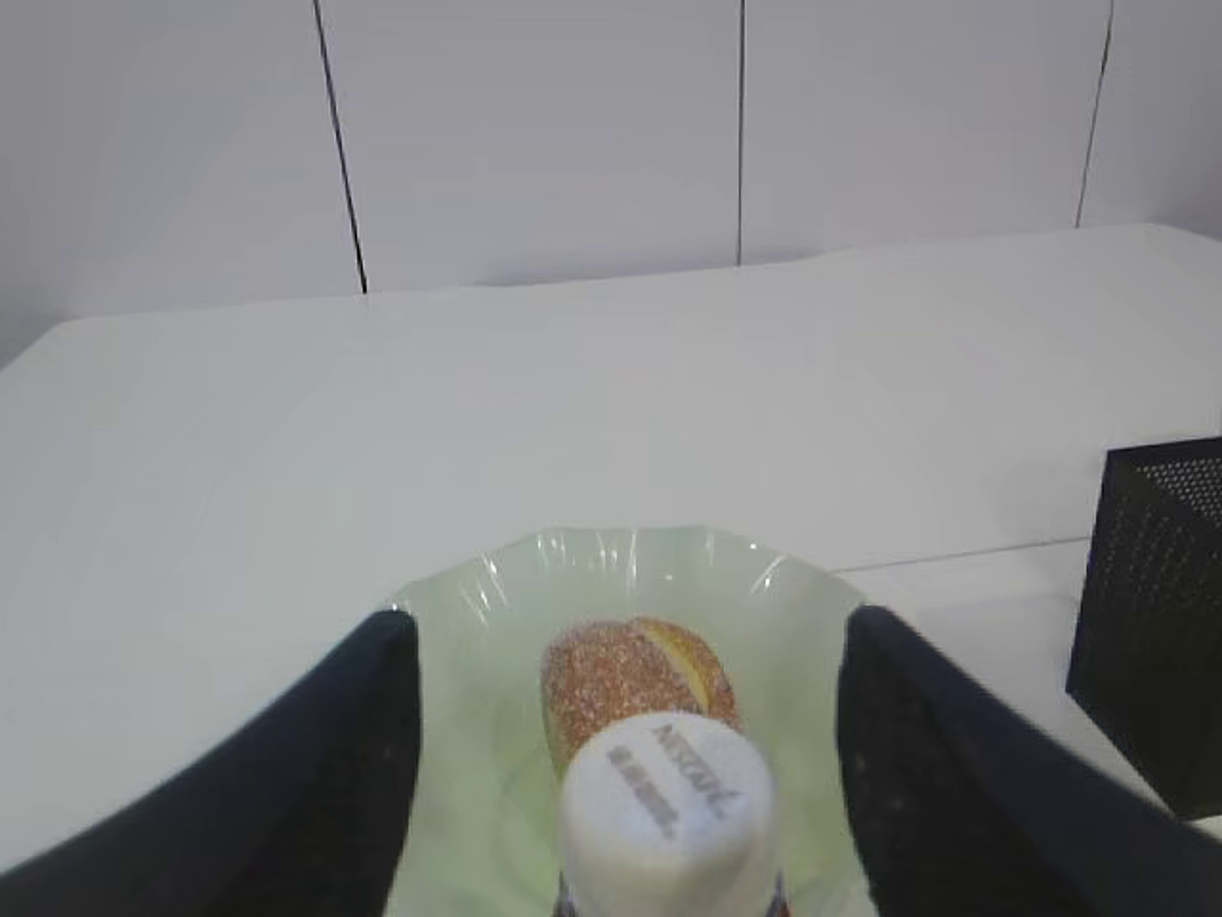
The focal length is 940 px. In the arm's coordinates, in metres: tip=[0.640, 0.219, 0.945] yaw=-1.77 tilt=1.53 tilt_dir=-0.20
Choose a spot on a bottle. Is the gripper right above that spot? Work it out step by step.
Bottle: pixel (669, 797)
Spot straight below the gripper: (628, 824)
Error right in the picture ~ 0.005 m
Error up in the picture ~ 0.004 m
Picture right, in the arm's axes = (cos(yaw), sin(yaw)) = (cos(-1.77), sin(-1.77)) = (-0.198, -0.980)
Picture up, in the arm's axes = (-sin(yaw), cos(yaw)) = (0.980, -0.198)
Move = error right * picture right + error up * picture up = 0.005 * (-0.198, -0.980) + 0.004 * (0.980, -0.198) = (0.003, -0.006) m
New position = tip + move = (0.640, 0.219) + (0.003, -0.006) = (0.643, 0.213) m
Length of the move = sqrt(0.003**2 + (-0.006)**2) = 0.007 m
Lined up (within 0.02 m)? 0.007 < 0.02, so yes
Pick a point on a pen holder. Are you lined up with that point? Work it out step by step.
Pen holder: pixel (1148, 644)
Spot straight below the gripper: (628, 824)
Error right in the picture ~ 0.184 m
Error up in the picture ~ 0.179 m
Picture right, in the arm's axes = (cos(yaw), sin(yaw)) = (cos(-1.77), sin(-1.77)) = (-0.198, -0.980)
Picture up, in the arm's axes = (-sin(yaw), cos(yaw)) = (0.980, -0.198)
Move = error right * picture right + error up * picture up = 0.184 * (-0.198, -0.980) + 0.179 * (0.980, -0.198) = (0.139, -0.216) m
New position = tip + move = (0.640, 0.219) + (0.139, -0.216) = (0.779, 0.003) m
Length of the move = sqrt(0.139**2 + (-0.216)**2) = 0.257 m
Lined up (within 0.02 m)? 0.257 >= 0.02, so no
